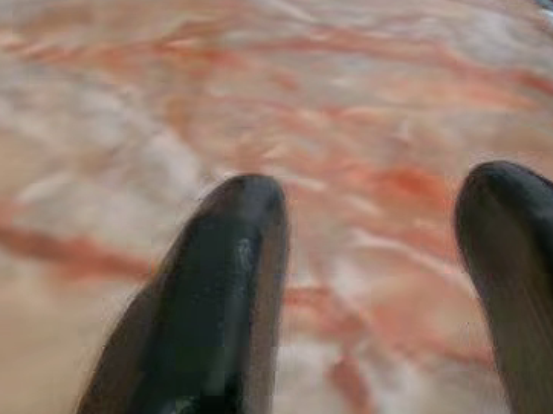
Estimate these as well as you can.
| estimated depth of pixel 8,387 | 0.216 m |
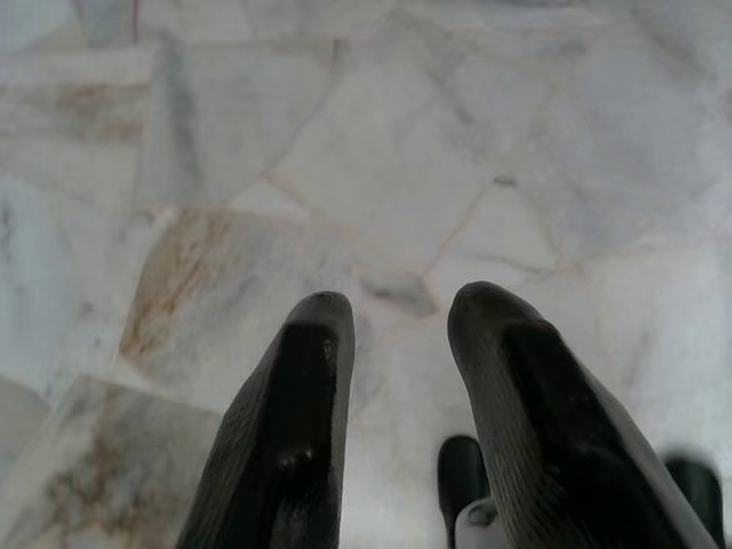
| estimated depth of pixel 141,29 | 0.913 m |
